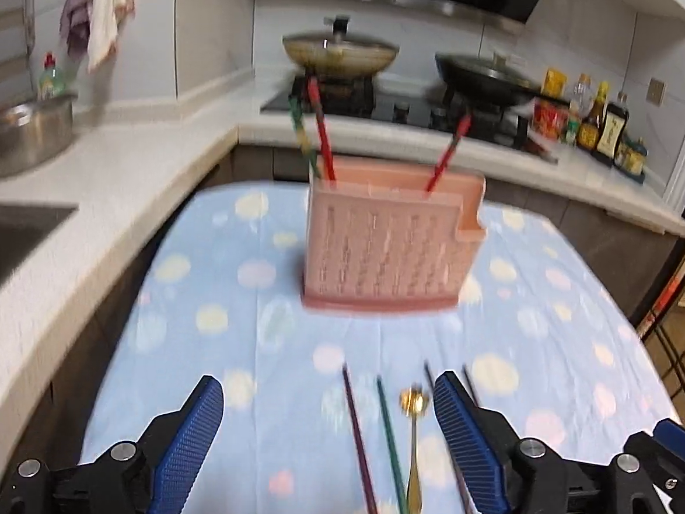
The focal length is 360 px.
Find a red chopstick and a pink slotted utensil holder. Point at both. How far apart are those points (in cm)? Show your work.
Red chopstick: at (440, 172), depth ≈ 34.3 cm
Pink slotted utensil holder: at (388, 246), depth ≈ 33.4 cm
Gap across the image ≈ 9.8 cm
Depth gap = 34.3 - 33.4 = 0.9 cm
Straight-line distance = √(gap across the image² + depth gap²) = √(9.8² + 0.9²) = 9.8 cm
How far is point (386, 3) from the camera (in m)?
0.917
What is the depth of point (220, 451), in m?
0.252
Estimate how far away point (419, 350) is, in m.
0.352
